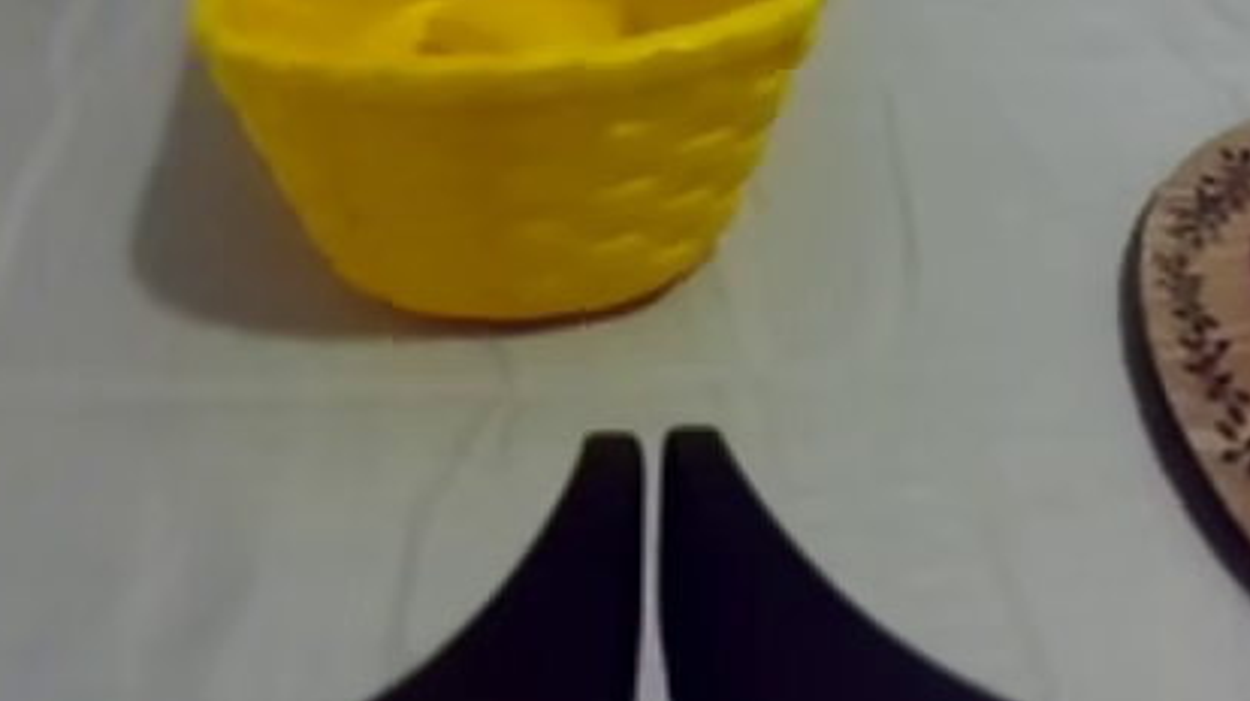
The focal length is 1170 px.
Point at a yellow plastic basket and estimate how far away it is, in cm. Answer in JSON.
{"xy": [502, 16], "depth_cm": 50.8}
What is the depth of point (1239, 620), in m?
0.305
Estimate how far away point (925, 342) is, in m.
0.392
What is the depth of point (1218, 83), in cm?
52.3
